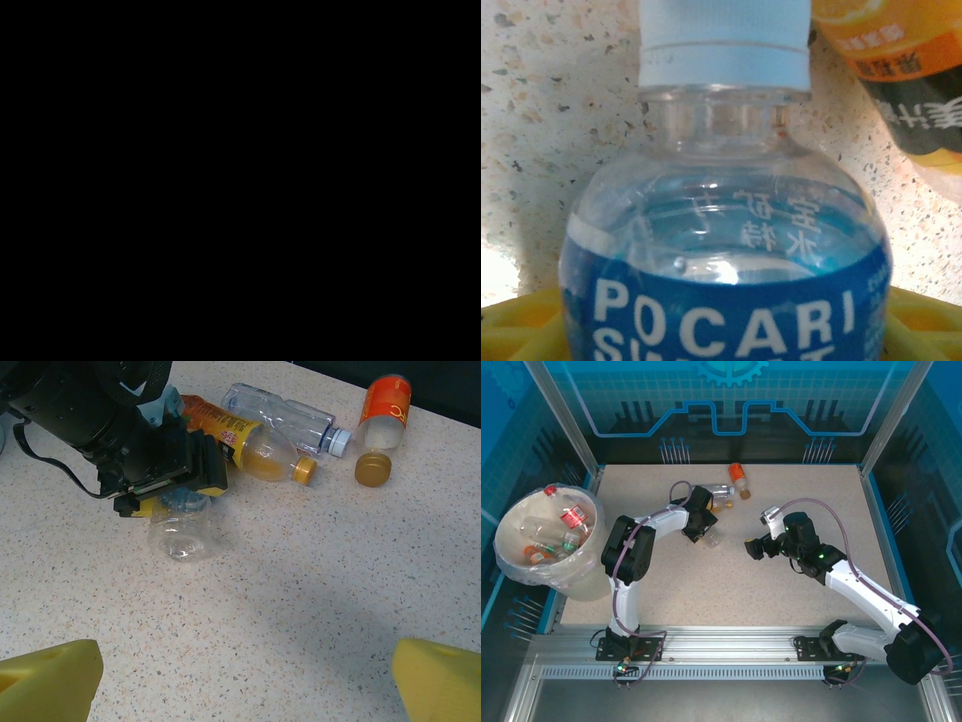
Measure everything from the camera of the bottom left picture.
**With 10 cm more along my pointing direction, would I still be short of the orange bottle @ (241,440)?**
yes

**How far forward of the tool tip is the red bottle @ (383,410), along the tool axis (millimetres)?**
About 328 mm.

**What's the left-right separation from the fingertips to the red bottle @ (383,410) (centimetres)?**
Probably 17.2 cm right.

